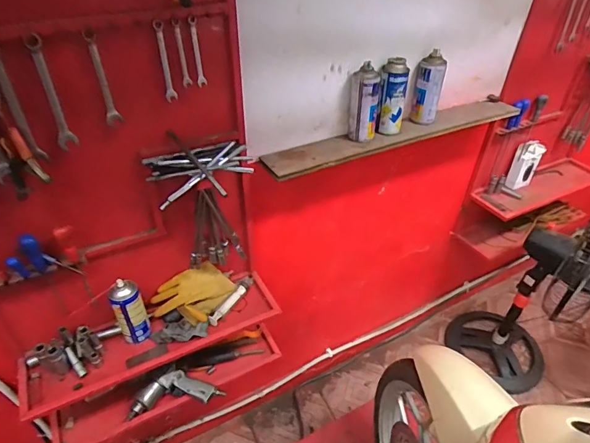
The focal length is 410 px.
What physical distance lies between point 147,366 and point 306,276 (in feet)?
1.782

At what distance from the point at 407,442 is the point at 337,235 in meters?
0.587

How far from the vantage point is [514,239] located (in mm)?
1560

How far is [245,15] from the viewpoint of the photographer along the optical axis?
0.753 metres

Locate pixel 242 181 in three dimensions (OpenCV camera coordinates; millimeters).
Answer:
(-117, -89, 925)

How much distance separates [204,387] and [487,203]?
1045 millimetres

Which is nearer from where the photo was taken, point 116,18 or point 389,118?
point 116,18

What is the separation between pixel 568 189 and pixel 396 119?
3.020 feet

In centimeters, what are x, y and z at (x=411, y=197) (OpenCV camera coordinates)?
(37.4, -7.8, 132.9)

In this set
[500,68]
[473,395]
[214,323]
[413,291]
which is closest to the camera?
[473,395]

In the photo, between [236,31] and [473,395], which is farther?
[473,395]

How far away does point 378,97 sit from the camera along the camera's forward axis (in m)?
0.962

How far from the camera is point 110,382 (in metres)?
0.889

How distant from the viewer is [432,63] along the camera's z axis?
39.36 inches

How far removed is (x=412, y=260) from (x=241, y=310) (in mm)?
770

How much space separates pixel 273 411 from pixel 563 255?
1130 mm

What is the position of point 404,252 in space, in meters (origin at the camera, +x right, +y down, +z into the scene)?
(0.398, 0.113, 1.502)

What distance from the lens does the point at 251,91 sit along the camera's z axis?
837mm

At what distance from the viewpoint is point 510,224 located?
1.586m

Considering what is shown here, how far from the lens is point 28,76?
24.45 inches

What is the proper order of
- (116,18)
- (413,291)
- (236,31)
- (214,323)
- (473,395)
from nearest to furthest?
(116,18) < (236,31) < (473,395) < (214,323) < (413,291)

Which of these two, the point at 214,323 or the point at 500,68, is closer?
the point at 214,323

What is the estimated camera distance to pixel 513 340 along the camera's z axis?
178.1 cm
